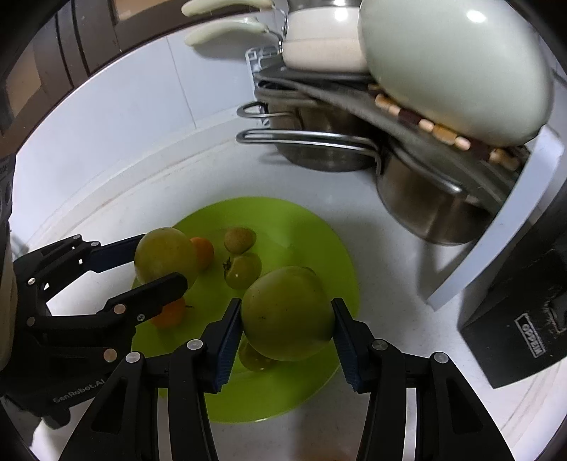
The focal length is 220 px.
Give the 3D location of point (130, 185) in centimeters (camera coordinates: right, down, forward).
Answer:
(-30.7, -11.3, 34.0)

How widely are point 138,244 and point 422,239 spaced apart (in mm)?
261

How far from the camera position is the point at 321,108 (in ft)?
0.66

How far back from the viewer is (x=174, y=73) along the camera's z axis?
245 millimetres

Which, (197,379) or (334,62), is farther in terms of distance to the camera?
(334,62)

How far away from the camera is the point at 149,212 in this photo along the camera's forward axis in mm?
286

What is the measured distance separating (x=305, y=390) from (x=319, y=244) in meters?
0.12

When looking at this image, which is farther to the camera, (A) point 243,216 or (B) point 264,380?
(A) point 243,216

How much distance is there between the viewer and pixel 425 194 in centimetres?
16.5

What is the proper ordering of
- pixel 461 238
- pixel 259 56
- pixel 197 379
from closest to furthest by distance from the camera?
pixel 197 379, pixel 461 238, pixel 259 56

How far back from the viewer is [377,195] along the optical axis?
9.75 inches

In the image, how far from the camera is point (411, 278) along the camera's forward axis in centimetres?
18.0

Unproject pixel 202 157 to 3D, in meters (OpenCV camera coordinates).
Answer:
(-0.154, -0.156, 0.357)

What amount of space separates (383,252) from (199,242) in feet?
0.58

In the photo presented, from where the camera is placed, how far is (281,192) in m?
0.27

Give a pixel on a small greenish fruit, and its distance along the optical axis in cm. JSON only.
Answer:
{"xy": [253, 358], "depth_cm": 13.5}

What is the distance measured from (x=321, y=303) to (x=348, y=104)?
0.477 ft

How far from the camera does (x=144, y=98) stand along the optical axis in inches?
9.90
